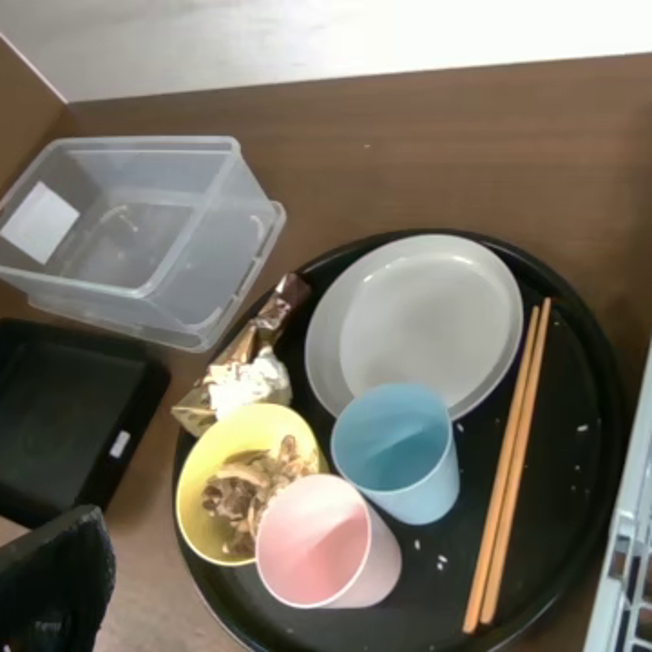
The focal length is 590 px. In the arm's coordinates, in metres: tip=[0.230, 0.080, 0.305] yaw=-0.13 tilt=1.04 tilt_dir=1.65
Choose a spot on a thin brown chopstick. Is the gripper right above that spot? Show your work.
Thin brown chopstick: at (527, 350)
Where the gripper would land: below the picture
Error right in the picture ~ 0.000 m
Error up in the picture ~ 0.207 m
Picture right, in the arm's axes = (cos(yaw), sin(yaw)) = (cos(-0.13), sin(-0.13)) = (0.992, -0.130)
Picture up, in the arm's axes = (-sin(yaw), cos(yaw)) = (0.130, 0.992)
Move = error right * picture right + error up * picture up = 0.000 * (0.992, -0.130) + 0.207 * (0.130, 0.992) = (0.027, 0.205) m
New position = tip + move = (0.230, 0.080) + (0.027, 0.205) = (0.257, 0.285) m
Length of the move = sqrt(0.027**2 + 0.205**2) = 0.207 m
Lined up (within 0.02 m)? 0.207 >= 0.02, so no
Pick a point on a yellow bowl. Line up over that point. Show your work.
Yellow bowl: at (254, 431)
Where the gripper would land: below the picture
Error right in the picture ~ -0.218 m
Error up in the picture ~ 0.160 m
Picture right, in the arm's axes = (cos(yaw), sin(yaw)) = (cos(-0.13), sin(-0.13)) = (0.992, -0.130)
Picture up, in the arm's axes = (-sin(yaw), cos(yaw)) = (0.130, 0.992)
Move = error right * picture right + error up * picture up = -0.218 * (0.992, -0.130) + 0.160 * (0.130, 0.992) = (-0.195, 0.187) m
New position = tip + move = (0.230, 0.080) + (-0.195, 0.187) = (0.035, 0.267) m
Length of the move = sqrt((-0.195)**2 + 0.187**2) = 0.270 m
Lined up already (within 0.02 m)? 0.270 >= 0.02, so no
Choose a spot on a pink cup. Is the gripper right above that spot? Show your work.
Pink cup: at (326, 544)
Where the gripper would land: below the picture
Error right in the picture ~ -0.147 m
Error up in the picture ~ 0.069 m
Picture right, in the arm's axes = (cos(yaw), sin(yaw)) = (cos(-0.13), sin(-0.13)) = (0.992, -0.130)
Picture up, in the arm's axes = (-sin(yaw), cos(yaw)) = (0.130, 0.992)
Move = error right * picture right + error up * picture up = -0.147 * (0.992, -0.130) + 0.069 * (0.130, 0.992) = (-0.137, 0.088) m
New position = tip + move = (0.230, 0.080) + (-0.137, 0.088) = (0.093, 0.168) m
Length of the move = sqrt((-0.137)**2 + 0.088**2) = 0.163 m
Lined up (within 0.02 m)? 0.163 >= 0.02, so no
